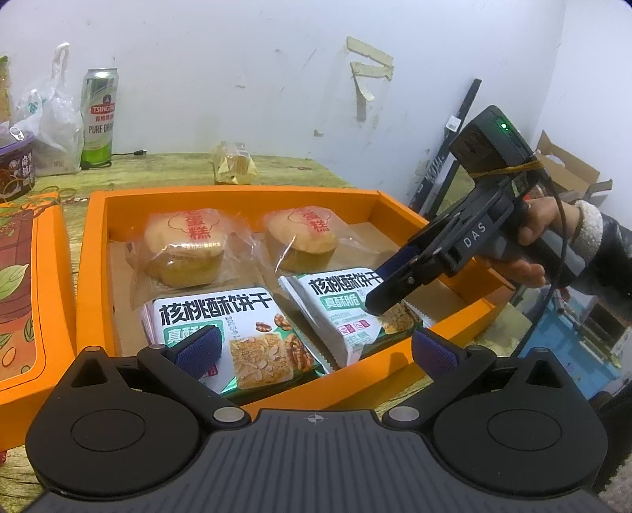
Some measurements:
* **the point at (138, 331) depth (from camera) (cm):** 17.6
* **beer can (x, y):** (99, 118)
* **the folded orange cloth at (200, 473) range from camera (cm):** not in view
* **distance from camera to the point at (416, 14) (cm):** 55.8
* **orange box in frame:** true
